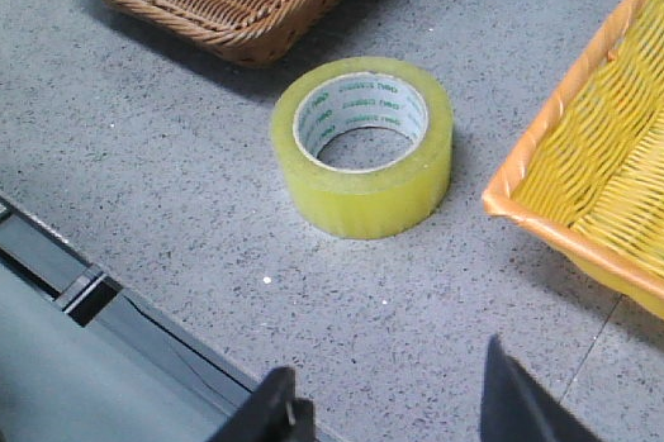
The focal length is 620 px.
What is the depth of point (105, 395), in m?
1.253
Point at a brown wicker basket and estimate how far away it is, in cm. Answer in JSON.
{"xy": [240, 1], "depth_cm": 49.7}
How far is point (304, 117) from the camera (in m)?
0.392
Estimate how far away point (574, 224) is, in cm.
35.9
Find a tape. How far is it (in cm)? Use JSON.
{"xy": [350, 94], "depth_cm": 40.9}
